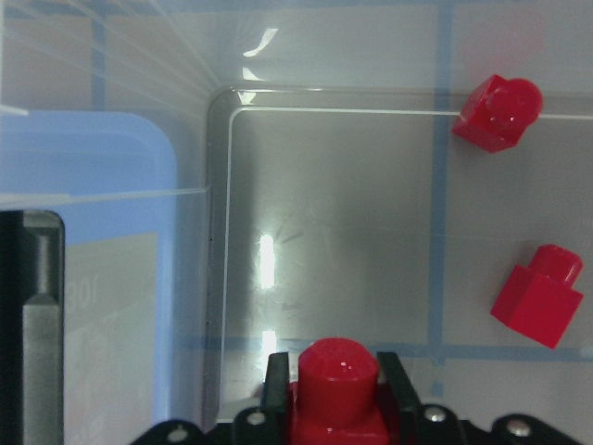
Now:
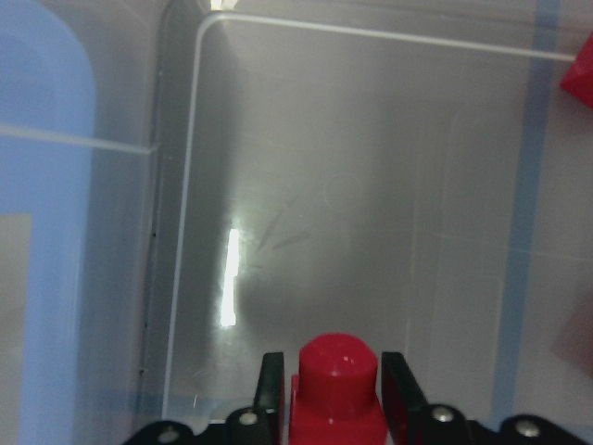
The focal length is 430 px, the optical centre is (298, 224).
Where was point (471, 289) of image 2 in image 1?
[407, 262]
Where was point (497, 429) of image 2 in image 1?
on the gripper
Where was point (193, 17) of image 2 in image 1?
[227, 109]
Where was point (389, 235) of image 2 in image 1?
[353, 231]
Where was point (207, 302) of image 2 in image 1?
[244, 278]
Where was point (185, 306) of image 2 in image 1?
[232, 281]
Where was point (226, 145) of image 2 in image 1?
[250, 182]
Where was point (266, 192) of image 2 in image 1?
[276, 209]
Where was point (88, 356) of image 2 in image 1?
[180, 309]
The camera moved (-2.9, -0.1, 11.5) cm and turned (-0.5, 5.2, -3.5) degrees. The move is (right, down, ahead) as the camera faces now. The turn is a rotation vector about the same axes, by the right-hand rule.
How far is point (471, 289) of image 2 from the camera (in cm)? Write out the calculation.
Match in image 1: (407, 262)
Lens distortion: small
Without the rotation = (407, 262) rotated by (0.5, -5.2, 3.5) degrees = (364, 263)
Shift in x = 364 - 471 = -107 px
Pixels from centre = 364 - 298 = 66 px
Depth = (focal length × move right - pixels from centre × move ahead) / shift = (430 × (-2.9) - 66 × 11.5) / (-107) = (-1247 - 759) / (-107) = -2006 / (-107) = 18.7 cm
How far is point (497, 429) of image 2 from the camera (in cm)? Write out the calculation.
Match in image 1: it moves with the camera, so can't triangulate
Estimated depth ≈ 12.1 cm
